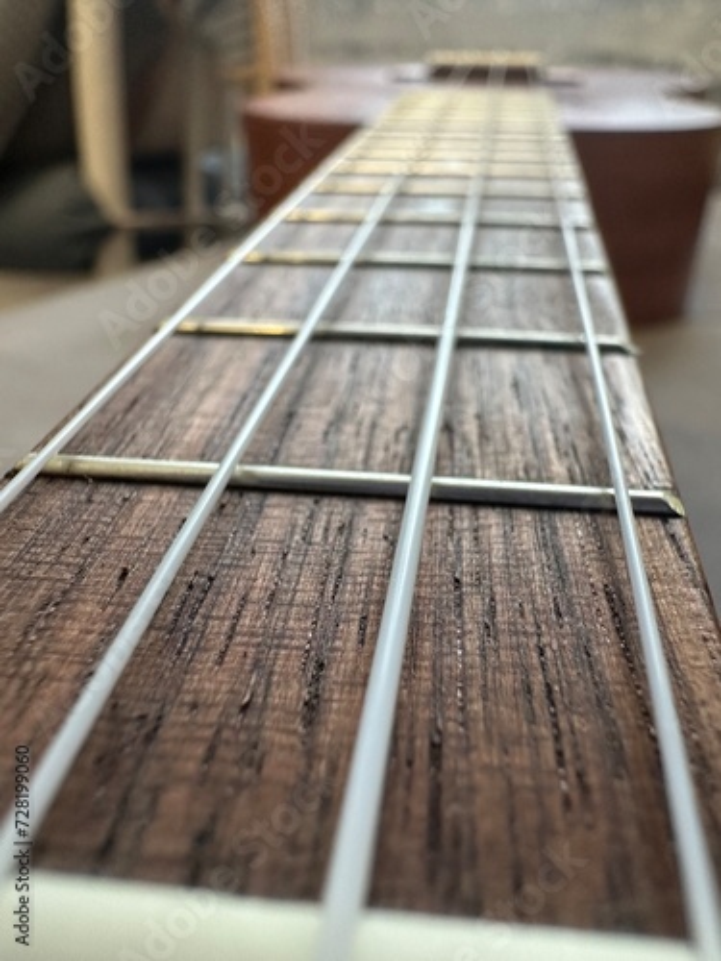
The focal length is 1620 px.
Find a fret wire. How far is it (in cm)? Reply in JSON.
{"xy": [360, 483], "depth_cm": 8.9}
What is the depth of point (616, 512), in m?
0.086
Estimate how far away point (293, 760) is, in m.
0.068
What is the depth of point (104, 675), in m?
0.072
